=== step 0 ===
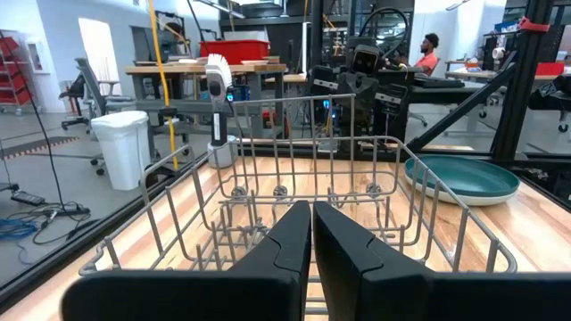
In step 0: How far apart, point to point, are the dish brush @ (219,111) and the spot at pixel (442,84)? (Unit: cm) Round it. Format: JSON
{"answer_cm": 96}
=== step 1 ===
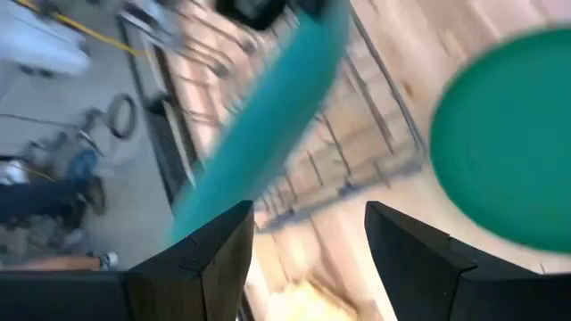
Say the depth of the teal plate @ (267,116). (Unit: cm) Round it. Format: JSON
{"answer_cm": 15}
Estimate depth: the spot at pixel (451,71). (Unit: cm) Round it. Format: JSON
{"answer_cm": 40}
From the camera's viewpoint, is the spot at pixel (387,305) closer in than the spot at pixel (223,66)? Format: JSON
{"answer": true}
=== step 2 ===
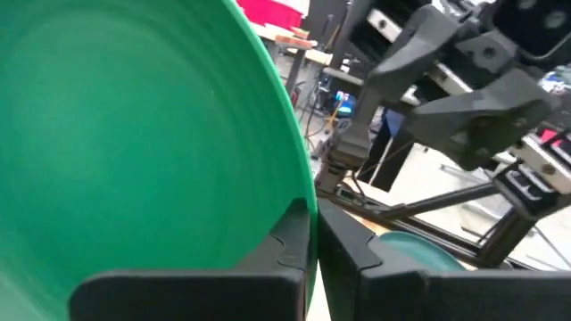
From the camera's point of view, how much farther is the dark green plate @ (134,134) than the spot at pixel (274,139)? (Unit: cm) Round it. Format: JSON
{"answer_cm": 3}
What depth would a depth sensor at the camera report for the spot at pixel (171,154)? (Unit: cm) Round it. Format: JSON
{"answer_cm": 15}
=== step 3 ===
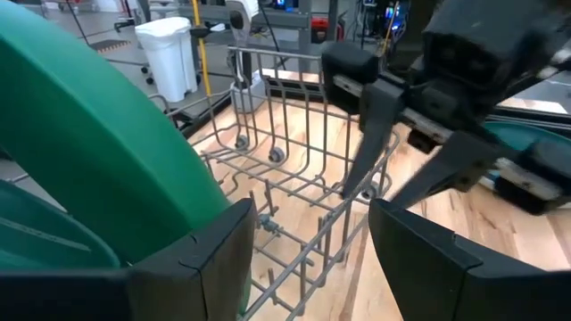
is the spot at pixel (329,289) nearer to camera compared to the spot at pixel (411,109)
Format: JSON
{"answer": false}
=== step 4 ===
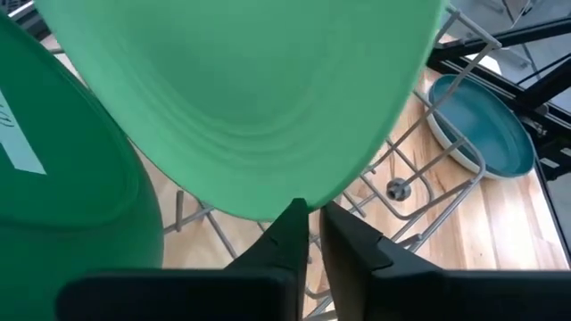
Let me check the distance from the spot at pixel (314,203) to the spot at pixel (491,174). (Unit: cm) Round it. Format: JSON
{"answer_cm": 42}
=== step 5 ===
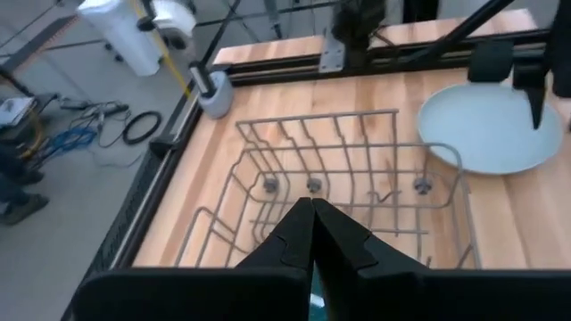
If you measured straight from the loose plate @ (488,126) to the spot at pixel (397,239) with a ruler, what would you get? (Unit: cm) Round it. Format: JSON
{"answer_cm": 26}
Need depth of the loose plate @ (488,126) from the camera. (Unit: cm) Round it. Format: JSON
{"answer_cm": 49}
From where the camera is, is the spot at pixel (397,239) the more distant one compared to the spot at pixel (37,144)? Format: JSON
{"answer": false}
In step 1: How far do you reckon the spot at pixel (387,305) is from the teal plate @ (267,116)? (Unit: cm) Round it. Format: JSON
{"answer_cm": 39}
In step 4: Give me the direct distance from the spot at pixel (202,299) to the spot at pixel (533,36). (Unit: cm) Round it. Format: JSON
{"answer_cm": 68}
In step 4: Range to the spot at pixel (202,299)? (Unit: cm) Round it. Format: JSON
{"answer_cm": 4}
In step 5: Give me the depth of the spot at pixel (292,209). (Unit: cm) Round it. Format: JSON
{"answer_cm": 9}
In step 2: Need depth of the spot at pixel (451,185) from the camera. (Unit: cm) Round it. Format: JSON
{"answer_cm": 317}
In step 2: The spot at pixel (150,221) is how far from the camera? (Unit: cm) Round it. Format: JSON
{"answer_cm": 16}
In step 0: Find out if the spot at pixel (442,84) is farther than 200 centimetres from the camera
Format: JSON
{"answer": false}
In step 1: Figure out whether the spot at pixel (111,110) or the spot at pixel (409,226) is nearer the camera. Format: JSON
{"answer": "spot at pixel (409,226)"}
